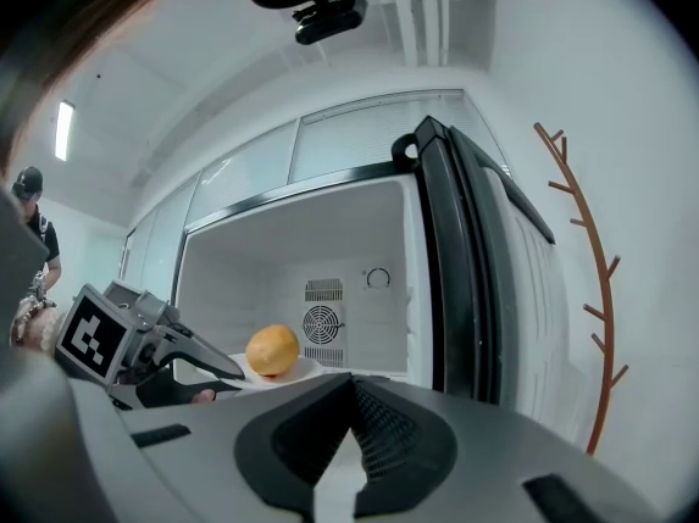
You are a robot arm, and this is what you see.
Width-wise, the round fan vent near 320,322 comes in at 8 centimetres.
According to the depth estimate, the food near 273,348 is 21 centimetres from the camera.
